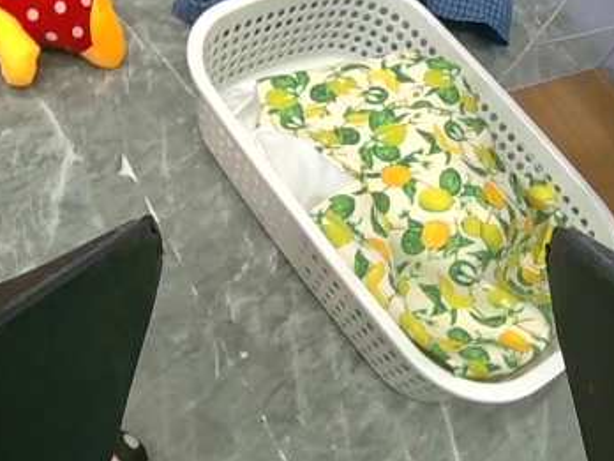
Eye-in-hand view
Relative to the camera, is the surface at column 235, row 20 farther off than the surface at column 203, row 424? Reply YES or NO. YES.
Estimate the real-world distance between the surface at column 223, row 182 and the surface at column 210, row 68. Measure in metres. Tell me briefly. About 0.090 metres apart.
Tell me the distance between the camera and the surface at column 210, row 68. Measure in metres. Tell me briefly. Close to 0.537 metres.
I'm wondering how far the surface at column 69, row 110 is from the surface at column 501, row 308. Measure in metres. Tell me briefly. Straight line: 0.347 metres.
